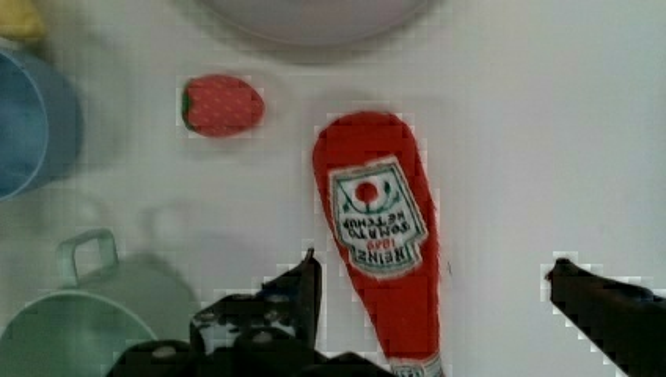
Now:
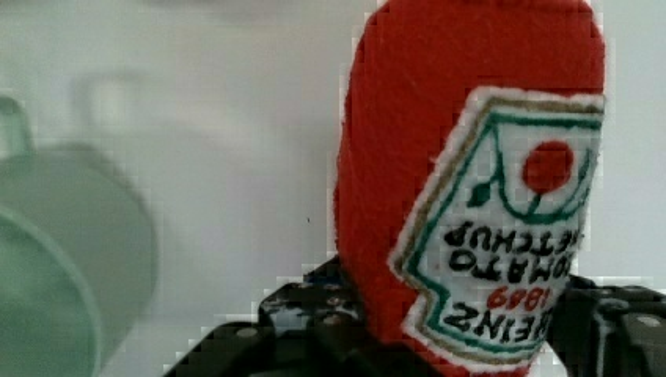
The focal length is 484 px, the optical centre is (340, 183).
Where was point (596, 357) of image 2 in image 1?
on the gripper
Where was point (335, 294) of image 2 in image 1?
on the gripper
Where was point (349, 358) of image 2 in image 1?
on the gripper
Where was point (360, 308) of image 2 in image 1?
on the gripper
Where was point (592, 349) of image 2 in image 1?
on the gripper
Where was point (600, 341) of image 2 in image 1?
on the gripper
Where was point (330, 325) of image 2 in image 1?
on the gripper
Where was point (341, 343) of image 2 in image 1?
on the gripper
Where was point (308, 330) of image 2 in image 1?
on the gripper
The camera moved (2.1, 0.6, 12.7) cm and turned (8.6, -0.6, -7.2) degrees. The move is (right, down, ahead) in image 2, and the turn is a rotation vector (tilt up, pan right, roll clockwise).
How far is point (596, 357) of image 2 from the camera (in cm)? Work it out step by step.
In image 1: it moves with the camera, so can't triangulate
Depth ≈ 11.9 cm
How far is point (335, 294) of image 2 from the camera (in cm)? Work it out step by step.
In image 1: it moves with the camera, so can't triangulate
Depth ≈ 12.4 cm
